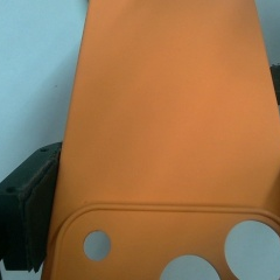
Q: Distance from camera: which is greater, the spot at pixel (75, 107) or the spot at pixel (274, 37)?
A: The spot at pixel (274, 37)
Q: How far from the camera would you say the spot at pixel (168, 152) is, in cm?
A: 7.5 centimetres
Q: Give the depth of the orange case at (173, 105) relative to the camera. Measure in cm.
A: 8.0 centimetres
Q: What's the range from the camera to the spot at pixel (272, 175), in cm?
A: 7.3 centimetres
